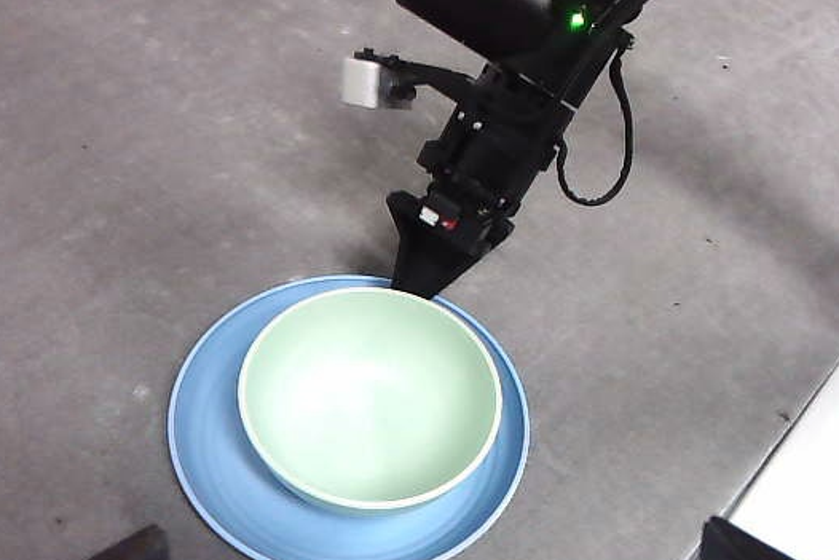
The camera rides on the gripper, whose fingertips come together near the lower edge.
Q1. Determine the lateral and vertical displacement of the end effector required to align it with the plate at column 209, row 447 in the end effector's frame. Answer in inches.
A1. left 5, down 4

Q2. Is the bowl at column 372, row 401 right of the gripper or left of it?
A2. left

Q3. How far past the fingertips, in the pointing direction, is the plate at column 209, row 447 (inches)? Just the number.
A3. 10

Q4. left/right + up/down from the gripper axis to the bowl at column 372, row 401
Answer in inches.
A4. left 2, down 4

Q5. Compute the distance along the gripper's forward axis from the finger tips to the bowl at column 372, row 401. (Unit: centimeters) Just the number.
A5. 30

